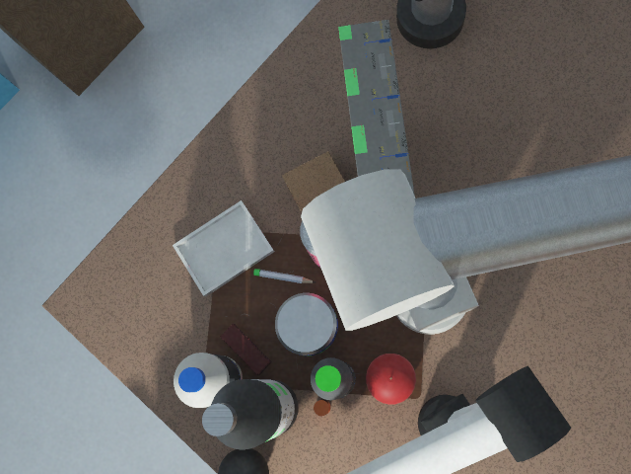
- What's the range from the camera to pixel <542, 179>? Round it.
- That's 19 inches.
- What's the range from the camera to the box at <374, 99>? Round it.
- It's roughly 28 inches from the lens.
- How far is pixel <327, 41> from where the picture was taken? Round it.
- About 41 inches.
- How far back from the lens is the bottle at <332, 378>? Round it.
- Its depth is about 31 inches.
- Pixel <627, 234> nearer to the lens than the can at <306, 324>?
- yes
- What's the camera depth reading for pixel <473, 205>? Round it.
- It's about 18 inches away.
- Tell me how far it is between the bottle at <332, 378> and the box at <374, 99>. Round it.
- 13 inches
